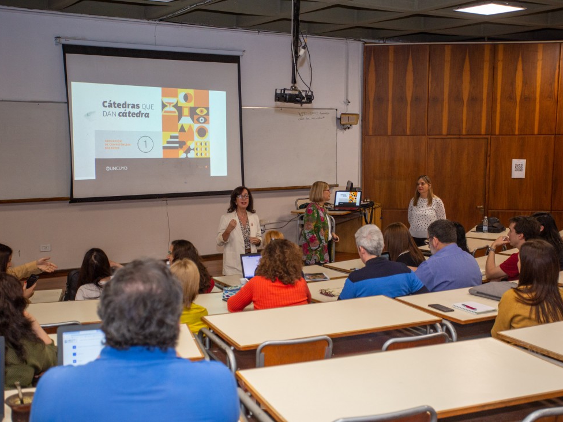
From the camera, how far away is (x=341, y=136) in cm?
876

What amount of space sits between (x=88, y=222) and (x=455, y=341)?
556cm

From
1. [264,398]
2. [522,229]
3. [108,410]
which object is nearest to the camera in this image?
[108,410]

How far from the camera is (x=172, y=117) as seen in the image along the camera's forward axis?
7369mm

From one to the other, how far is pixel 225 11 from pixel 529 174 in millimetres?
5332

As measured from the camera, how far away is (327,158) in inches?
342

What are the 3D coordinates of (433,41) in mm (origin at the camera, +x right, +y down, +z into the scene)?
(2557, -2857, 9122)

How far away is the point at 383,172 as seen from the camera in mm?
8842

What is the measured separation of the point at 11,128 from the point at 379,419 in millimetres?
6191

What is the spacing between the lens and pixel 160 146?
7322 mm

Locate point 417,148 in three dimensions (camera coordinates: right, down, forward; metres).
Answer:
(2.18, -1.00, 8.71)

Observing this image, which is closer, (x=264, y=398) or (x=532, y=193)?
(x=264, y=398)

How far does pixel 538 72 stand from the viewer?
8.46 meters

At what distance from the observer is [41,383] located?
1323 millimetres

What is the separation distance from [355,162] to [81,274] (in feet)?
19.4

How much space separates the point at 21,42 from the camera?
257 inches

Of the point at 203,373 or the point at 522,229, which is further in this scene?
the point at 522,229

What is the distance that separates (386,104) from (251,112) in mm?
2264

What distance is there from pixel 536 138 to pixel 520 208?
3.72ft

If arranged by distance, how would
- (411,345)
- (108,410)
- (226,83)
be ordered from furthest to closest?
1. (226,83)
2. (411,345)
3. (108,410)

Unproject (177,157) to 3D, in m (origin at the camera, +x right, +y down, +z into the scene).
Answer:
(-1.42, -0.73, 7.47)

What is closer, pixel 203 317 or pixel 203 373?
pixel 203 373

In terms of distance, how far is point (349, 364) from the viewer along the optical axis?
2244 mm
